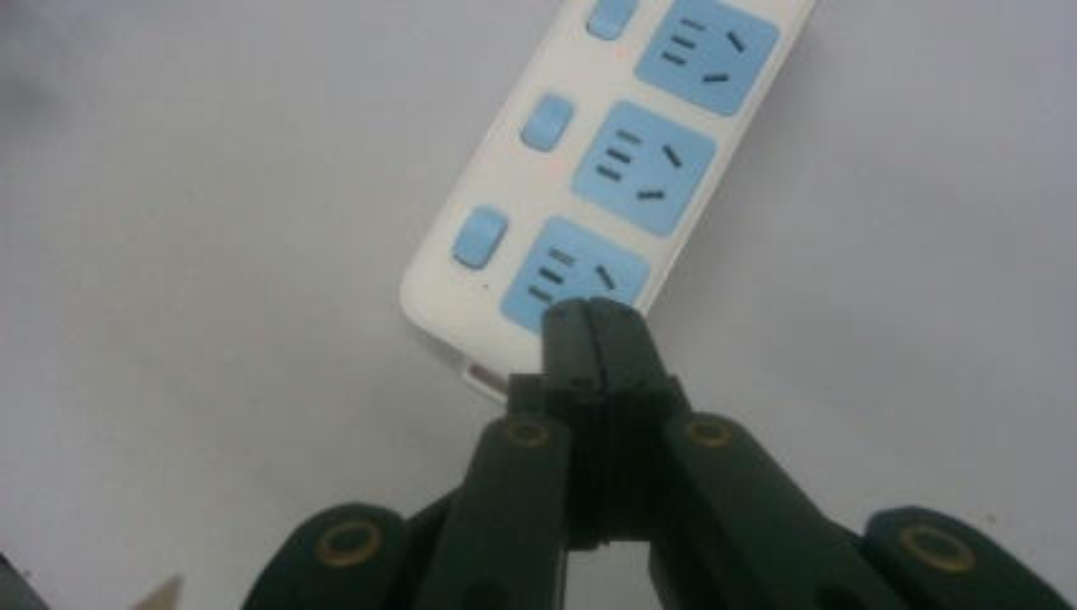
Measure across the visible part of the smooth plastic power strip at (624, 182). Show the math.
Physical span: about 7.0 cm
Edges: (501, 112), (695, 223)
Span in pixels = sqrt((695 - 501)^2 + (223 - 112)^2) = 224 px
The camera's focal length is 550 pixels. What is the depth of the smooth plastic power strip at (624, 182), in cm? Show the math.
Distance from the camera = focal length * physical span / span in pixels = 550 * 7.0 / 224 = 17.2 cm
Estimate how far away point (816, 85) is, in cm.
19.3
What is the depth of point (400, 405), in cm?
19.3
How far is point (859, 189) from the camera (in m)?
0.186
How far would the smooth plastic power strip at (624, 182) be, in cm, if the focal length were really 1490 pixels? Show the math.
Distance from the camera = focal length * physical span / span in pixels = 1490 * 7.0 / 224 = 46.6 cm
